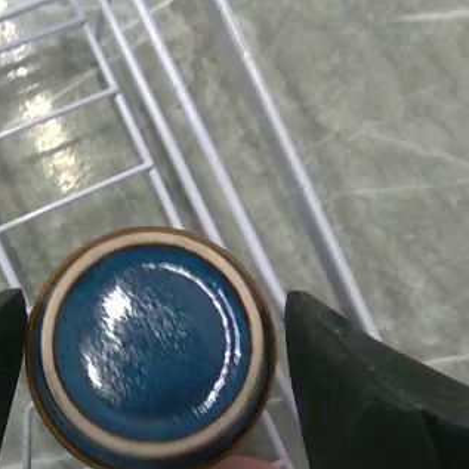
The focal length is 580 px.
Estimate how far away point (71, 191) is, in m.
0.234
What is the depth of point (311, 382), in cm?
12.2
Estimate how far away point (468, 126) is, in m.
0.253
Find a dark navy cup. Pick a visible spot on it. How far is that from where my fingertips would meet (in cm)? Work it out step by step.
Where the fingertips would meet: pixel (151, 304), depth: about 14.9 cm
Dark navy cup: pixel (153, 346), depth: about 12.8 cm
Ahead = object depth - fingertip depth = 12.8 - 14.9 = -2.1 cm
Right of the fingertips: about 0.1 cm
Down from the fingertips: about 0.7 cm
Distance = sqrt(ahead^2 + right^2 + down^2) = sqrt((-2.1)^2 + 0.1^2 + 0.7^2) = 2.2 cm
